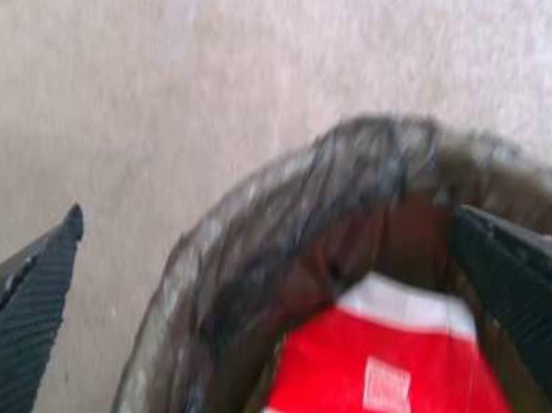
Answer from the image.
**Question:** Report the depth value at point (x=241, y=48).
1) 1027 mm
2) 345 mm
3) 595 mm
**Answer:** 3

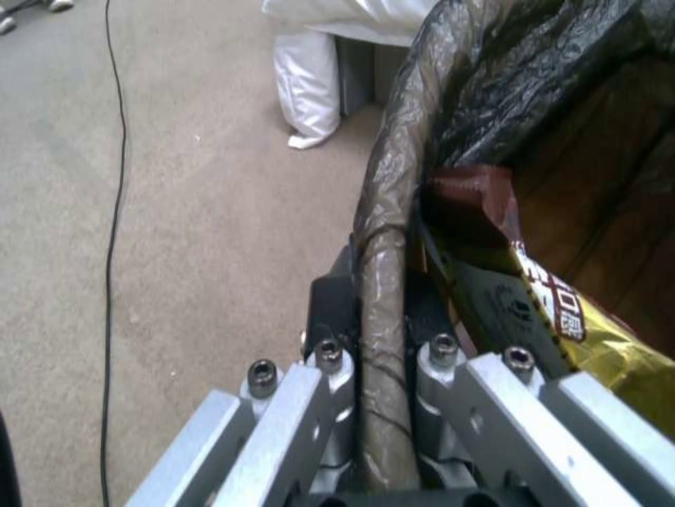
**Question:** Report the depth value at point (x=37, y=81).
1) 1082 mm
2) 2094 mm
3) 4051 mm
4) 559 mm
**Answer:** 1

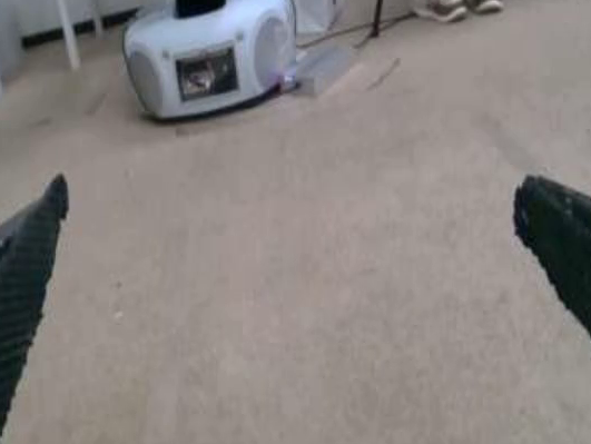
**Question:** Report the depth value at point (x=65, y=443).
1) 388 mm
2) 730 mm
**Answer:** 2

